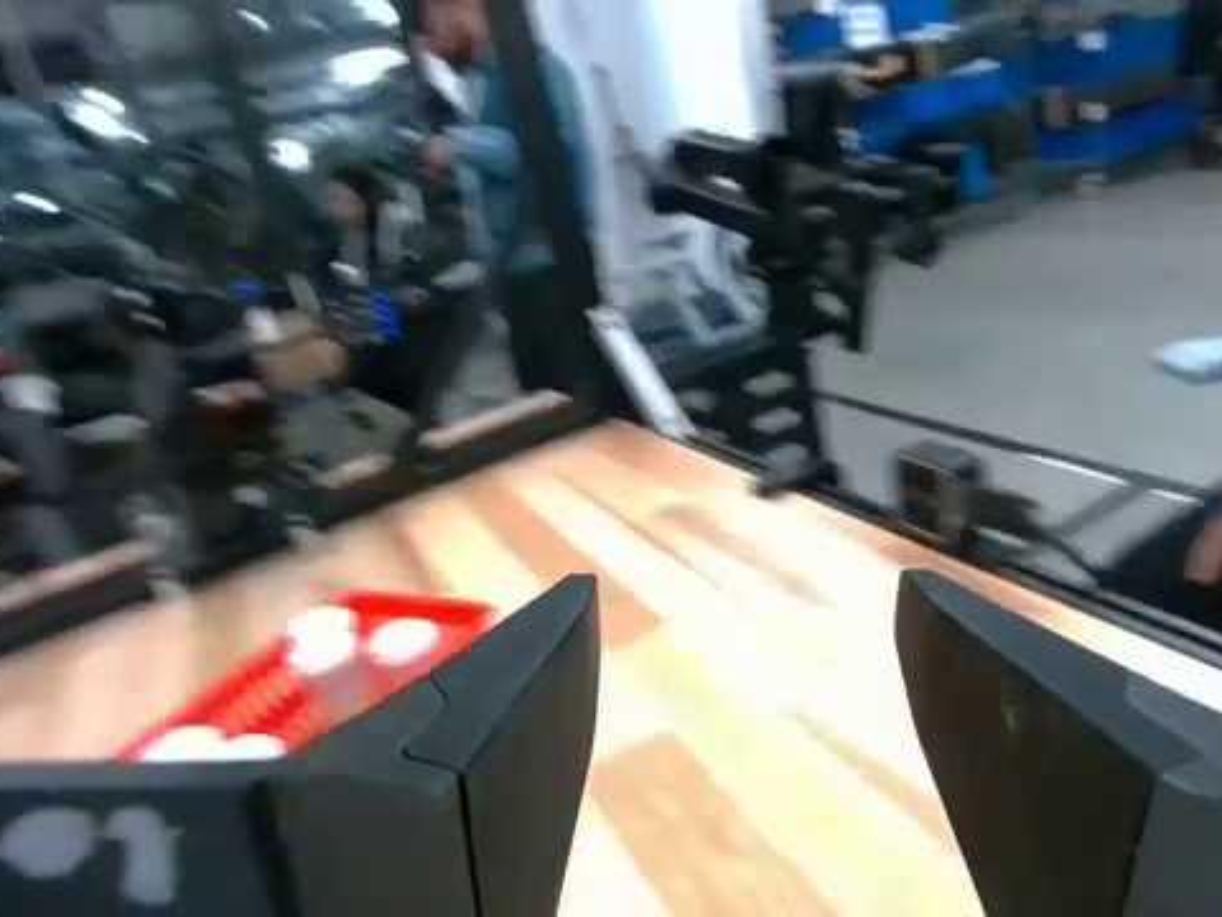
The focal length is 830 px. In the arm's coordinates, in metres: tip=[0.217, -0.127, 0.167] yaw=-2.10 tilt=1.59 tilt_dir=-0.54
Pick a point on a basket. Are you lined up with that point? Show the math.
Basket: at (334, 673)
Spot straight below the gripper: below the picture
Gap right in the picture ≈ -0.201 m
Gap up in the picture ≈ 0.231 m
Picture right, in the arm's axes = (cos(yaw), sin(yaw)) = (cos(-2.10), sin(-2.10)) = (-0.505, -0.863)
Picture up, in the arm's axes = (-sin(yaw), cos(yaw)) = (0.863, -0.505)
Move = gap right × picture right + gap up × picture up = -0.201 × (-0.505, -0.863) + 0.231 × (0.863, -0.505) = (0.301, 0.057) m
New position = tip + move = (0.217, -0.127) + (0.301, 0.057) = (0.518, -0.070) m
Length of the move = √(0.301² + 0.057²) = 0.306 m
Lined up (within 0.02 m)? 0.306 ≥ 0.02, so no
